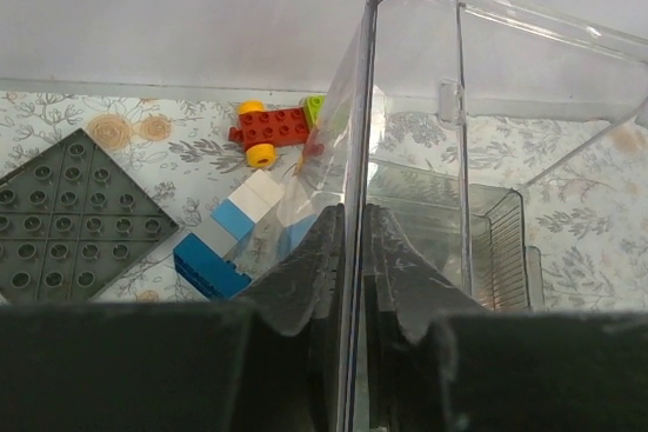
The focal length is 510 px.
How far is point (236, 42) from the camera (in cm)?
46.1
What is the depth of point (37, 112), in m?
0.455
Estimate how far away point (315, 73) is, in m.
0.519
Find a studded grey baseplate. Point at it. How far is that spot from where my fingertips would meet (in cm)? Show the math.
Where the fingertips would meet: at (359, 219), depth ≈ 14.9 cm
Studded grey baseplate: at (65, 223), depth ≈ 41.6 cm
Ahead = object depth − fingertip depth = 41.6 − 14.9 = 26.7 cm
Right of the fingertips ≈ -24.8 cm
Down from the fingertips ≈ 3.8 cm
Total distance = √(ahead² + right² + down²) = √(26.7² + (-24.8)² + 3.8²) = 36.6 cm
